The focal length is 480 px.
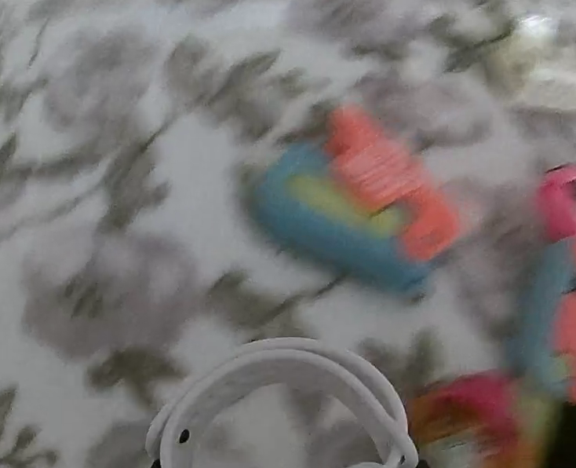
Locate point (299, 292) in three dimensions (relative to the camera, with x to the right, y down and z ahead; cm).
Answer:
(0.4, 2.2, 18.1)

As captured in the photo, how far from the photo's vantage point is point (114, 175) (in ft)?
0.656

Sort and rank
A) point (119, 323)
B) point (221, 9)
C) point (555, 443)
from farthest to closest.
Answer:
point (221, 9), point (119, 323), point (555, 443)

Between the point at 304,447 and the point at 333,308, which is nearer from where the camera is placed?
the point at 304,447

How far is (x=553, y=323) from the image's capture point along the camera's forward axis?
0.163 metres

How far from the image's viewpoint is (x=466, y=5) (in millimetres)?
271

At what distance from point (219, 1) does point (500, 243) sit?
0.647 feet

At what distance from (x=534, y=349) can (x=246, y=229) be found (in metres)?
0.120

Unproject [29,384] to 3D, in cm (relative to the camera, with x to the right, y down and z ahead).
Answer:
(-10.0, 5.3, 15.9)

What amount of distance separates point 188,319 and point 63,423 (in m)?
0.062

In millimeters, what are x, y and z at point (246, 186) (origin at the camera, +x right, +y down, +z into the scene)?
(-17, -20, 199)

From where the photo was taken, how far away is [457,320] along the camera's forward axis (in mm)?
180

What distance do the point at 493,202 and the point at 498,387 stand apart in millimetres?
96

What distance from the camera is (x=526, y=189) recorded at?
0.692 ft

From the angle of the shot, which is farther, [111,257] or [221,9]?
[221,9]

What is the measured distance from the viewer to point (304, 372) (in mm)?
113

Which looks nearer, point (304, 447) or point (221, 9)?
point (304, 447)

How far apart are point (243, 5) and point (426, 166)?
0.132 m

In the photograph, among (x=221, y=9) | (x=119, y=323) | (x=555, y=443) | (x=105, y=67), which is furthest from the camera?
(x=221, y=9)

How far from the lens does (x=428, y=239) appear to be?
0.173 m

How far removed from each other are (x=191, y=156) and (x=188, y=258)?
48 mm

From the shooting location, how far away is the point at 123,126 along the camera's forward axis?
0.212 metres

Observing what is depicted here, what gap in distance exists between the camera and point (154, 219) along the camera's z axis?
0.627 ft
